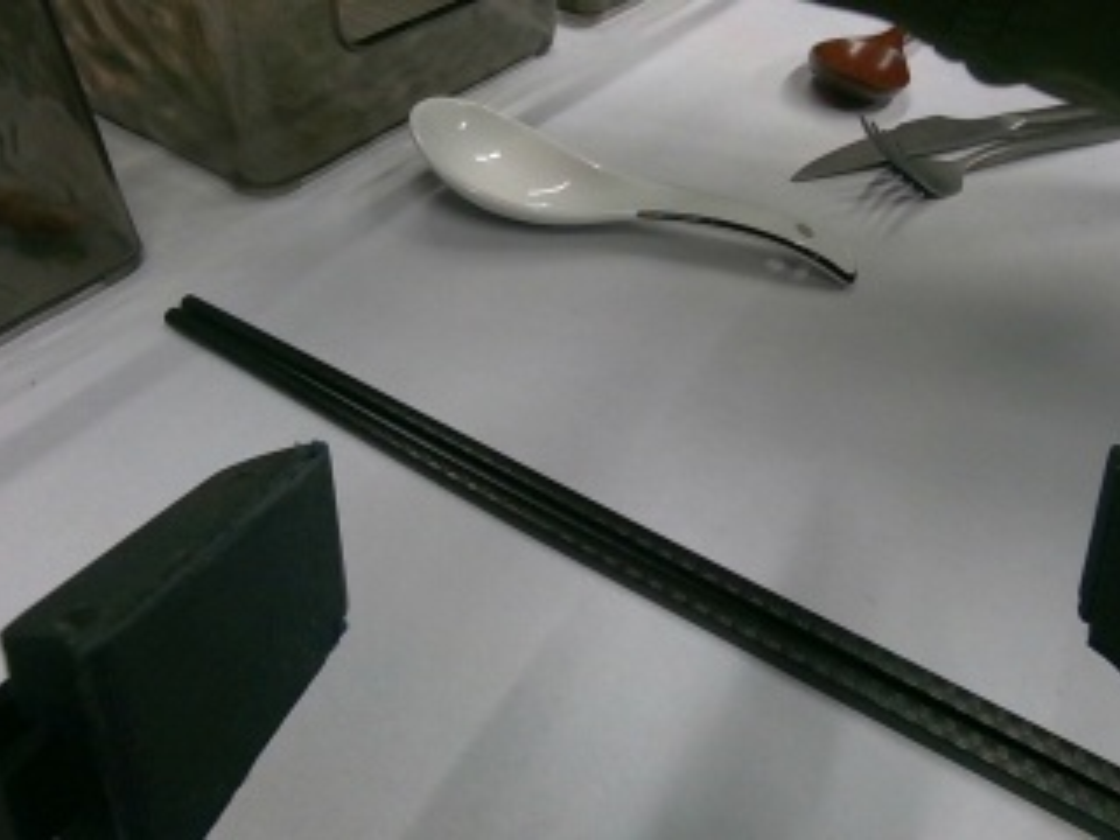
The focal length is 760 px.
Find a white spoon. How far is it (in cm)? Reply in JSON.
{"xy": [533, 183], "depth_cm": 21.7}
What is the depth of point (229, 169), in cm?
20.7
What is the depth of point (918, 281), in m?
0.240
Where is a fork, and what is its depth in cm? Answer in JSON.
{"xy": [936, 176], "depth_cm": 28.1}
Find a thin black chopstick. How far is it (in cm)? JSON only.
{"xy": [1083, 789], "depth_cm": 13.8}
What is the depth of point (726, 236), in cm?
23.7
